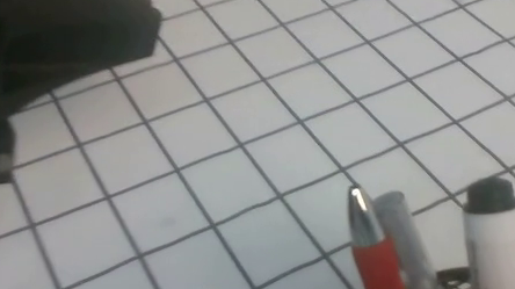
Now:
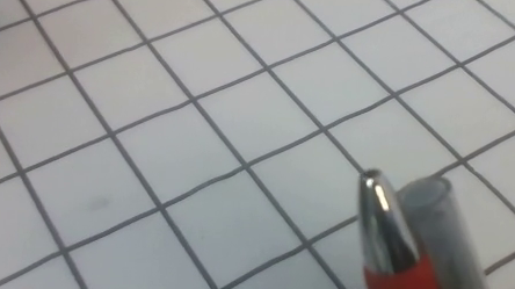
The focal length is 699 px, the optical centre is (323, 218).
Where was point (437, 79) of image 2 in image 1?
[436, 133]
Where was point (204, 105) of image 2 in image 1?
[249, 149]
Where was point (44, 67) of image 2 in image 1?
[126, 118]
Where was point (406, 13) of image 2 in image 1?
[414, 80]
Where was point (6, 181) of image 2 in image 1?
[96, 203]
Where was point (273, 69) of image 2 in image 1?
[305, 122]
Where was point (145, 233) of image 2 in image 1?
[201, 245]
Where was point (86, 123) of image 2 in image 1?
[158, 161]
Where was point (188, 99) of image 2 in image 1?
[237, 144]
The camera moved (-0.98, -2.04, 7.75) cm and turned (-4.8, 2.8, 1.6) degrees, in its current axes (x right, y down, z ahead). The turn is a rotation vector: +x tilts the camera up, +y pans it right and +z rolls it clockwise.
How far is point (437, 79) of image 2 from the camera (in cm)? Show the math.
In image 1: (436, 133)
Lens distortion: small
Without the rotation = (436, 133) rotated by (4.8, -2.8, -1.6) degrees = (399, 71)
Disparity in x = 399 - 437 = -38 px
Pixels from centre = 399 - 323 = 76 px
Depth = (focal length * move right - pixels from centre * move ahead) / disparity = (699 * (-0.98) - 76 * 7.75) / (-38) = (-685.02 - 589) / (-38) = -1274.02 / (-38) = 33.5 cm
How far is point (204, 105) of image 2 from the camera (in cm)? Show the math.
In image 1: (249, 149)
Lens distortion: small
Without the rotation = (249, 149) rotated by (4.8, -2.8, -1.6) degrees = (210, 91)
Disparity in y = 91 - 105 = -14 px
Pixels from centre = 91 - 218 = -127 px
Depth = (focal length * move down - pixels from centre * move ahead) / disparity = (699 * (-2.04) - (-127) * 7.75) / (-14) = (-1425.96 - (-984.25)) / (-14) = -441.71 / (-14) = 31.6 cm
